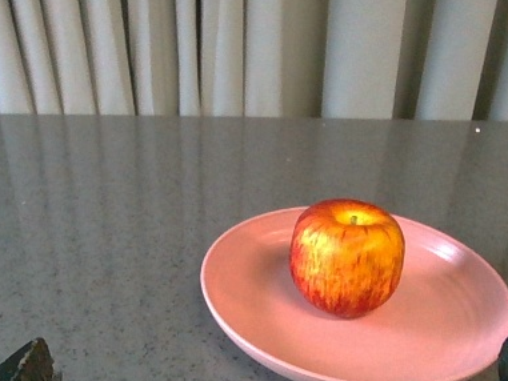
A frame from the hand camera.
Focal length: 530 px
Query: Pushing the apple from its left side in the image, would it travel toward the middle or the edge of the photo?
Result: the edge
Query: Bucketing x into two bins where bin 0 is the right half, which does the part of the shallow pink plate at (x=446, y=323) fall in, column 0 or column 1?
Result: column 0
